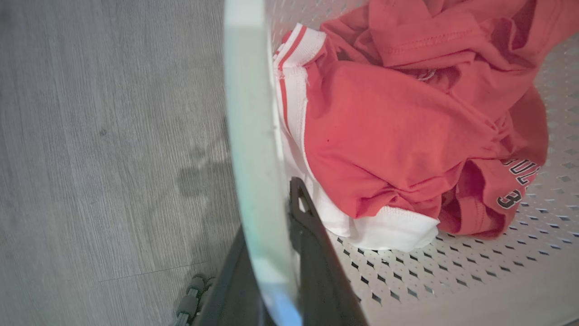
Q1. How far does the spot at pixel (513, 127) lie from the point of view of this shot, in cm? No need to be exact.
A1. around 19 cm

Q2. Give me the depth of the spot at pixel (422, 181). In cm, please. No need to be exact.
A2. around 18 cm

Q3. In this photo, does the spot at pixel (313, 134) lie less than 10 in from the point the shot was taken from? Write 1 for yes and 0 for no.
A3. 1

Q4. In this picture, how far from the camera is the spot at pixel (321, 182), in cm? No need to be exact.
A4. around 16 cm

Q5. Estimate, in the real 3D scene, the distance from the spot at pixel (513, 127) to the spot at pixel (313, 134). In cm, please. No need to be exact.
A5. around 20 cm

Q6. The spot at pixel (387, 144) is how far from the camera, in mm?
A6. around 160 mm

